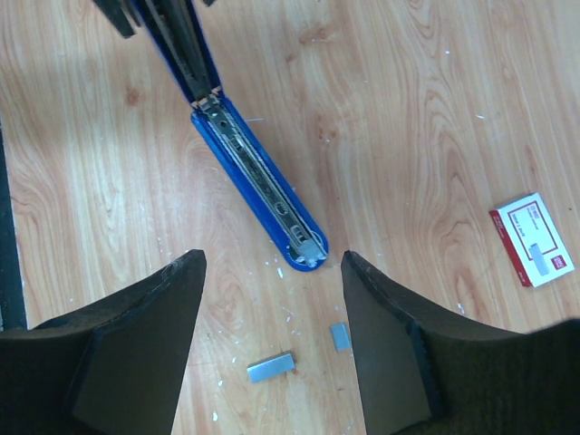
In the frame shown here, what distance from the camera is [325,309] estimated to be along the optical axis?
0.289 metres

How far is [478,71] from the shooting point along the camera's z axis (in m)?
0.310

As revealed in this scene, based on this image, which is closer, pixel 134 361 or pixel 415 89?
pixel 134 361

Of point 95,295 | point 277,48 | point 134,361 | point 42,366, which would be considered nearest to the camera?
point 42,366

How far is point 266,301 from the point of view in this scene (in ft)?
0.949

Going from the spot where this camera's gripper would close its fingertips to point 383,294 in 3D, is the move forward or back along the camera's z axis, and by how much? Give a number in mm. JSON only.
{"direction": "back", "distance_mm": 52}

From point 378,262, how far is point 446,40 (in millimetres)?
208

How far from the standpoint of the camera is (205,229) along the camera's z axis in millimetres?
295

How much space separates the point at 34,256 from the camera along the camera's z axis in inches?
11.46

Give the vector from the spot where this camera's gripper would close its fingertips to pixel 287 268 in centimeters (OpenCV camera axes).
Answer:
(0.7, 2.5, 14.3)

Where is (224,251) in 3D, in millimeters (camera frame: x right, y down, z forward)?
(-52, 30, 293)

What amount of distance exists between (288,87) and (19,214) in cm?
25.3

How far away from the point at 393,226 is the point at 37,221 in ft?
0.984

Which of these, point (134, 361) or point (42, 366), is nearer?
point (42, 366)

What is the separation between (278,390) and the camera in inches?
11.12

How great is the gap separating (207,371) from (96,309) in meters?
0.224

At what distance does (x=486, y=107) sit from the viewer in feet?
1.006

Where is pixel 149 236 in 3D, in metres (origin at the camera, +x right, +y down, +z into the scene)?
(-0.115, 0.017, 0.294)

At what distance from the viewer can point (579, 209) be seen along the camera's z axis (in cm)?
29.8

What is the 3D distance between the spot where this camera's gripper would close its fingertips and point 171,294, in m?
0.050

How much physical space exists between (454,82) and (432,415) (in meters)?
0.313

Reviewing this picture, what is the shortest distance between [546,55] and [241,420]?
0.409 m

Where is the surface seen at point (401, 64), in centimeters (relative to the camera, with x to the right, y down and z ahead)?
(10.0, -13.3, 31.0)

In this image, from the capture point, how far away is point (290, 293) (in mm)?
290

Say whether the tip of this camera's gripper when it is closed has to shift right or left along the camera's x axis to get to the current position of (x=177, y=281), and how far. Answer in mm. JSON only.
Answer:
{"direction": "left", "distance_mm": 29}

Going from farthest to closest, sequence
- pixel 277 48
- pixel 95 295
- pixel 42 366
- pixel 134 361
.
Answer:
pixel 277 48 > pixel 95 295 > pixel 134 361 > pixel 42 366
